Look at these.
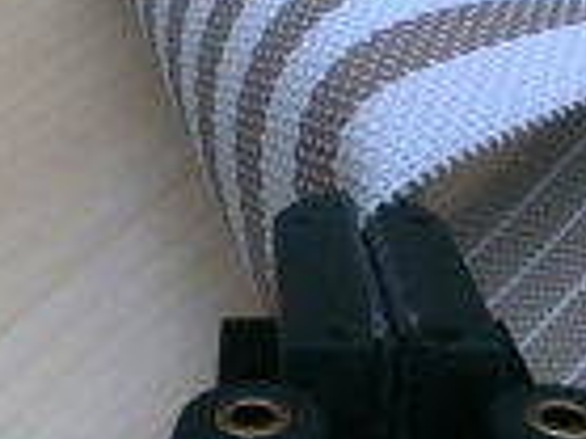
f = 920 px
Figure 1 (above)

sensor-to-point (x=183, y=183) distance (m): 0.261
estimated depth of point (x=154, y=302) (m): 0.237
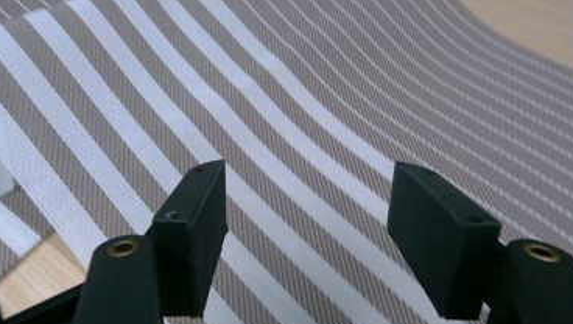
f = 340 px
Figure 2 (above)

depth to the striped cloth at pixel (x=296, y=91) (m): 0.221
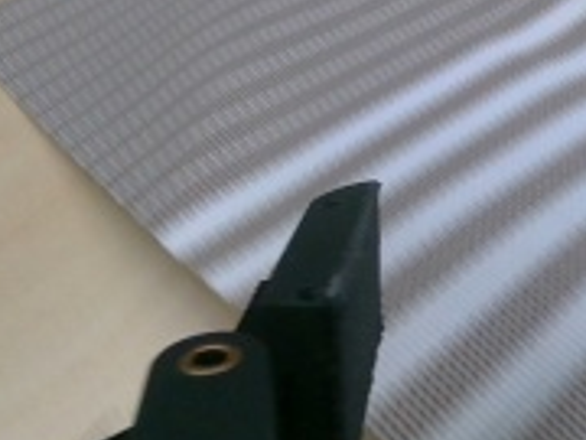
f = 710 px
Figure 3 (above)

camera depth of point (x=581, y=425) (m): 0.164
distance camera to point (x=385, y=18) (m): 0.261
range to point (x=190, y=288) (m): 0.205
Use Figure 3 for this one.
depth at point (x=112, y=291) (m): 0.209
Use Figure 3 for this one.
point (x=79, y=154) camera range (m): 0.241
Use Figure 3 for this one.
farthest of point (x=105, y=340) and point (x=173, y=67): point (x=173, y=67)
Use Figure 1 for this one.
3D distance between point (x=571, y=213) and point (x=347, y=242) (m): 0.161
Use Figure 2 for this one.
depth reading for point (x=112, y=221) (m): 0.166
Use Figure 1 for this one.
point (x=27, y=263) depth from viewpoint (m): 0.244
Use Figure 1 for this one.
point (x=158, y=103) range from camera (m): 0.281
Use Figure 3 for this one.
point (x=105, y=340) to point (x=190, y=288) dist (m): 0.024
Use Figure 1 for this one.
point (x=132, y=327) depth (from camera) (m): 0.232
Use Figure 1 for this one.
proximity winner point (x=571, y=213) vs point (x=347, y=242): point (x=347, y=242)
